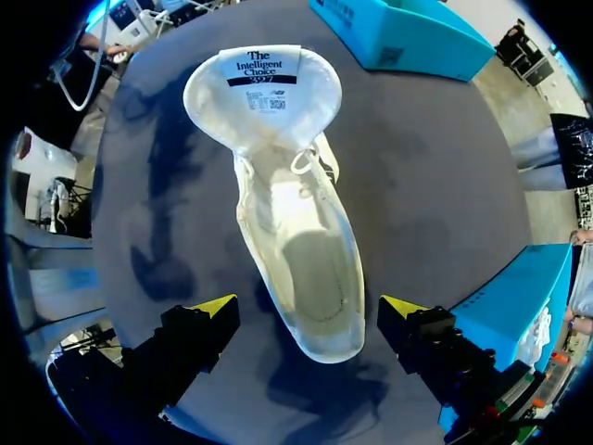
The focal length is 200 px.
[INFO] viewer distance to the spot at pixel (228, 368): 214 millimetres
[INFO] the spot at pixel (372, 192) or the spot at pixel (253, 103) in front: the spot at pixel (253, 103)
[INFO] the spot at pixel (161, 277) camera range: 222 millimetres
